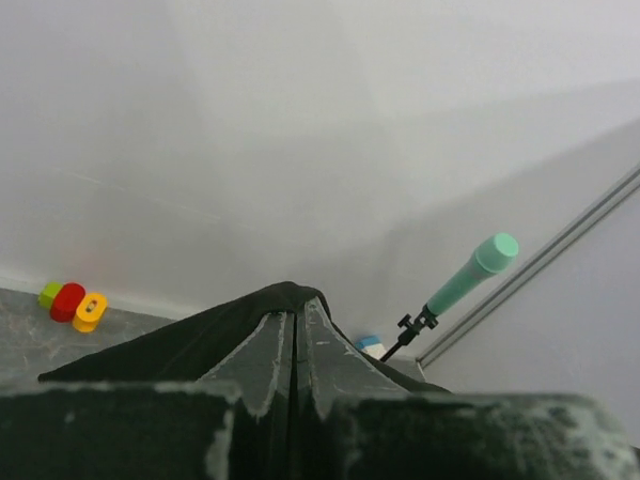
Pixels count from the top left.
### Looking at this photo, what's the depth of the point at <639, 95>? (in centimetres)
80.9

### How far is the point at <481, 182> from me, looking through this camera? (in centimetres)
86.4

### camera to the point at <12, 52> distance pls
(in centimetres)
53.9

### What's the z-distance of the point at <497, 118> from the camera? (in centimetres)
77.2

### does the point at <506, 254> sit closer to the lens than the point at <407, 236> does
Yes

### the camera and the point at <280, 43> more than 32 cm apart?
Yes

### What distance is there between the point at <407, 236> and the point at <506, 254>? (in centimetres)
33.7

